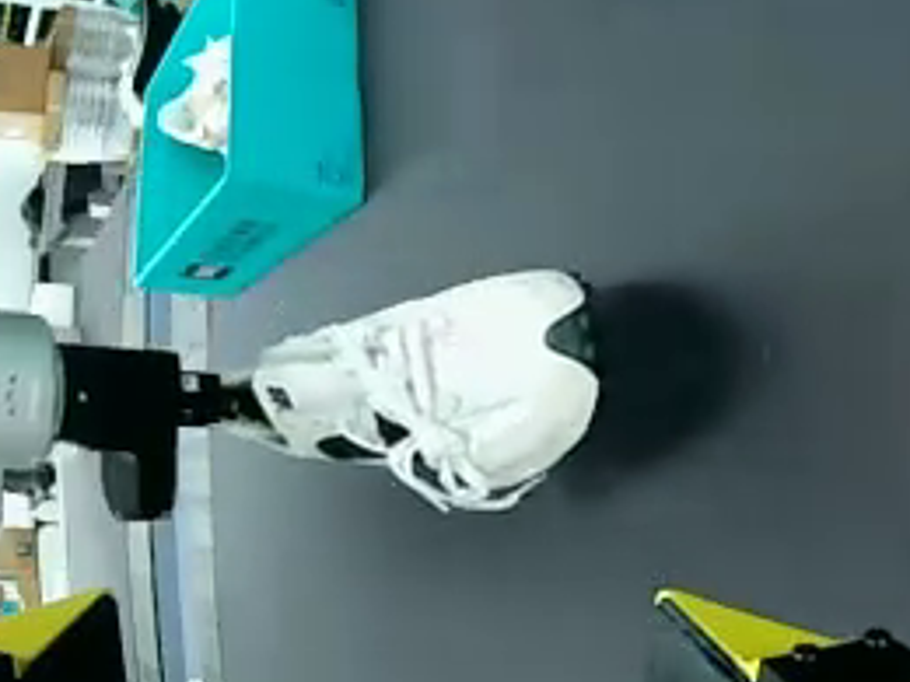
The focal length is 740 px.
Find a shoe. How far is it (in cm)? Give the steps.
Position in the image: (460, 386)
Edge pixels: (408, 305), (471, 509)
Apparent size = sqrt((471 - 408)^2 + (509 - 305)^2) = 214 px
Physical size: about 10.7 cm
Distance = focal length * physical size / apparent size = 740 * 10.7 / 214 = 37.0 cm
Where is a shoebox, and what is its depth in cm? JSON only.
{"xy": [236, 211], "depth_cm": 69.2}
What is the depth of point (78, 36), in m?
2.761
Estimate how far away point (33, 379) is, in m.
0.373
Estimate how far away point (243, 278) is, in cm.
89.9
